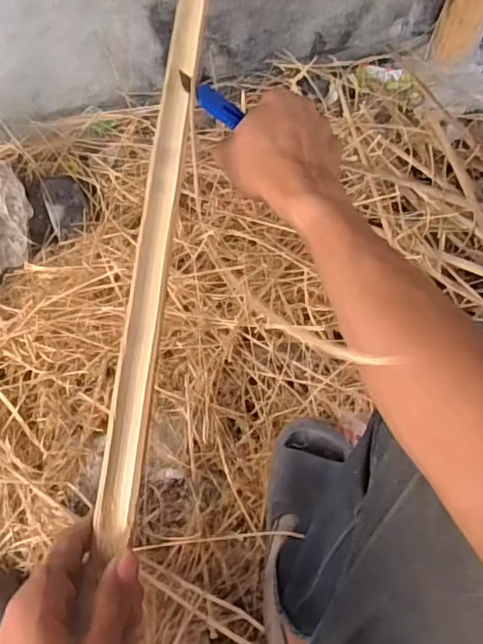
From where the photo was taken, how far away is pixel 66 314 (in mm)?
913

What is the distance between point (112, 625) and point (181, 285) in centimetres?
68.4

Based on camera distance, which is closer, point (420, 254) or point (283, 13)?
point (420, 254)

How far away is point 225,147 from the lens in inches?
18.48

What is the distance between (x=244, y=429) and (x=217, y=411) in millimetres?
50

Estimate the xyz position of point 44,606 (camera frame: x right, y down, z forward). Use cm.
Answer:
(-10.5, 15.2, 29.3)

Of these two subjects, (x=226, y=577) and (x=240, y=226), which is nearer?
(x=226, y=577)

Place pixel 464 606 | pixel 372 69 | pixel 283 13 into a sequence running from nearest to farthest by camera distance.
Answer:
pixel 464 606, pixel 283 13, pixel 372 69

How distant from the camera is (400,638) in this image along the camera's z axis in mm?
398

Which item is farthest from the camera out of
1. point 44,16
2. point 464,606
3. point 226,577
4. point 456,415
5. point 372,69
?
point 372,69

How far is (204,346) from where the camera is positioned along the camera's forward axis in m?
0.92

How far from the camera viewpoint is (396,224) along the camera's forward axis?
3.302ft

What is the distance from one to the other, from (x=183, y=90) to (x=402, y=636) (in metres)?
0.44

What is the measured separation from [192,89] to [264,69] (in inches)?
31.20

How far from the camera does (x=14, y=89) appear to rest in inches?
41.02

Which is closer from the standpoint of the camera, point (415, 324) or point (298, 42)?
point (415, 324)

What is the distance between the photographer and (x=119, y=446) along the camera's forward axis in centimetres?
35.8

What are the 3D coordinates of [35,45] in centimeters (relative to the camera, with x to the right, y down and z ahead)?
(-36.8, -49.1, 98.5)

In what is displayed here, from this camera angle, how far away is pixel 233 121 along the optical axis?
46.8cm

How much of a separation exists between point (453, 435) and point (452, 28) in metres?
1.11

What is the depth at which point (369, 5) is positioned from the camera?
1.15 meters

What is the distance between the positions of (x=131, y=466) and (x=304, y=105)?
0.31m

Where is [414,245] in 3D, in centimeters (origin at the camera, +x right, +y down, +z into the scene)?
(29.1, -13.0, 97.9)
